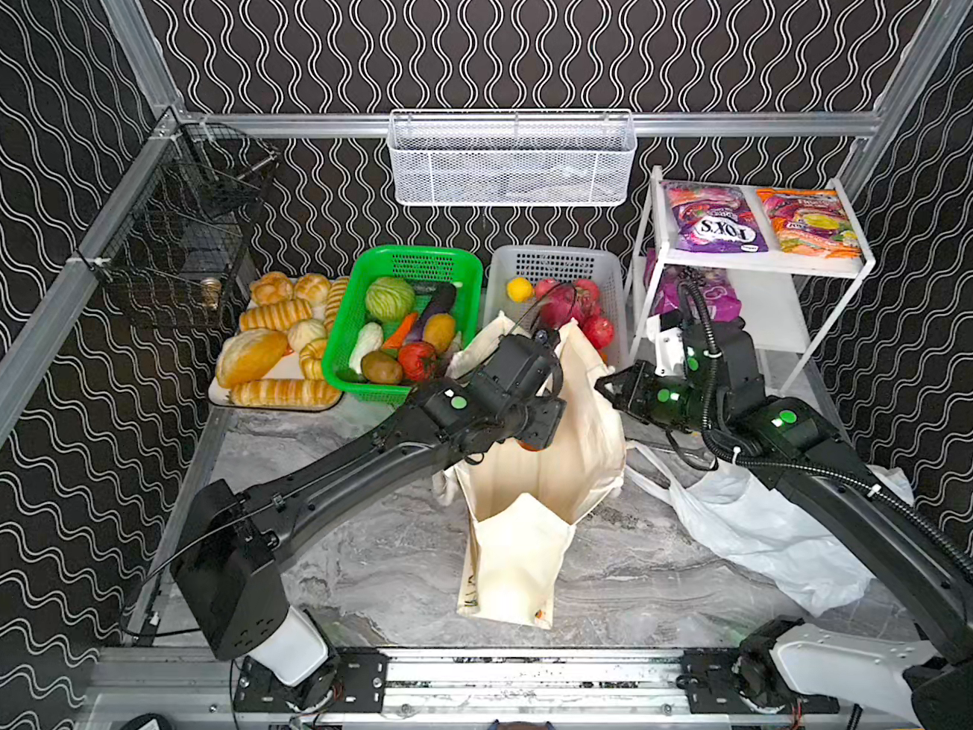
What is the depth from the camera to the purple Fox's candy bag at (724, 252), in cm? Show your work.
True span ~ 13.2 cm
Opposite edges: (678, 252), (769, 251)
Span in the image = sqrt((769 - 678)**2 + (252 - 251)**2) = 91 px
Focal length ~ 560 px
Distance from the camera = focal length * true span / span in the image = 560 * 13.2 / 91 = 81.2 cm
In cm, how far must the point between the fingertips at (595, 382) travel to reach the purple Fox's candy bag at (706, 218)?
29.4
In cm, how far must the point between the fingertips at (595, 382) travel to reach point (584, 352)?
5.1
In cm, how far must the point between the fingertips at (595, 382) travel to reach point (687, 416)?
16.3
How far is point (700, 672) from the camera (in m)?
0.763
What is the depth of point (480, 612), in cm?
80.3
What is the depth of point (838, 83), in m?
0.916
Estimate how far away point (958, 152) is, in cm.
79.8
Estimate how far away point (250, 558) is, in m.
0.414
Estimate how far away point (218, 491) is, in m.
0.447
